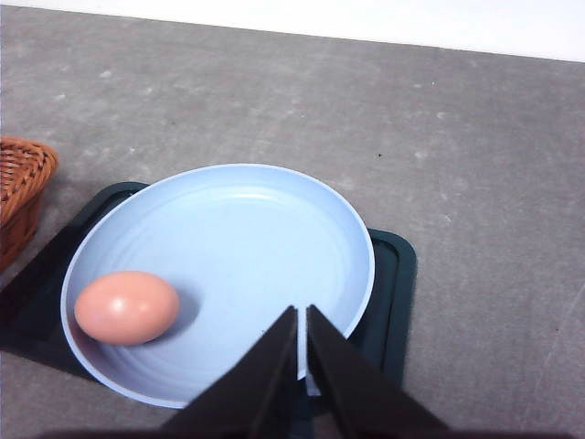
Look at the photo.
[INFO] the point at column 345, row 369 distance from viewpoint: 0.084 meters
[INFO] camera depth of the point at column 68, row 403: 0.234 meters
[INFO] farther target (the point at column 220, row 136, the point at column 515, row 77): The point at column 515, row 77
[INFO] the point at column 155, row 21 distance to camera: 0.670 meters
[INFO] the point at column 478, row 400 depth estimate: 0.237 meters
